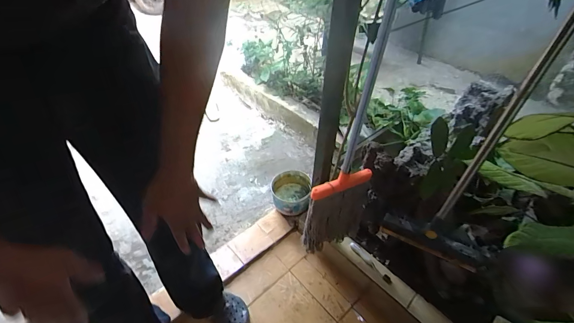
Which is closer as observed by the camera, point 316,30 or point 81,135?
point 81,135

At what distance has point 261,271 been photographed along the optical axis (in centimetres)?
112.3

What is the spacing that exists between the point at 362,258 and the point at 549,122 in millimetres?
718

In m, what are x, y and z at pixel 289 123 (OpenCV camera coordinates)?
(0.018, -0.240, 1.834)

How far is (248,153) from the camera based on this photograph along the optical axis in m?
1.715

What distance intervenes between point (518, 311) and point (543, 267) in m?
0.174

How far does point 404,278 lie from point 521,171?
57.3cm

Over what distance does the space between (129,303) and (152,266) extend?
0.443 meters

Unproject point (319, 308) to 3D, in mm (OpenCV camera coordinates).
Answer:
(114, 522, 1043)

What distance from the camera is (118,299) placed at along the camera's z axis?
30.27 inches

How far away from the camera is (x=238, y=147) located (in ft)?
5.769

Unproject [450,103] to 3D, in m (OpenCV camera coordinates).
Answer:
(1.158, -0.411, 2.082)

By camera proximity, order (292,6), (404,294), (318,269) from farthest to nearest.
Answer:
(292,6) → (318,269) → (404,294)

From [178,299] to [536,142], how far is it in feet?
3.233

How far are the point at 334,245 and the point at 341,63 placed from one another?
0.673 metres

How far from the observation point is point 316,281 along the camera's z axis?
111.4cm

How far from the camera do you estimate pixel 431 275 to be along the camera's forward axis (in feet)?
3.258

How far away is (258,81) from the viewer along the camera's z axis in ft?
6.574

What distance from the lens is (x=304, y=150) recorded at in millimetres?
1761

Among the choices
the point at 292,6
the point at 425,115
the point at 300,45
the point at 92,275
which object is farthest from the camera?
the point at 300,45

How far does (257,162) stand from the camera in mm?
1693

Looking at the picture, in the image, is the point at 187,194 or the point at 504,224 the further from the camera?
the point at 504,224

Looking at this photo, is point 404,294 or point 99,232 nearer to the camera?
point 99,232
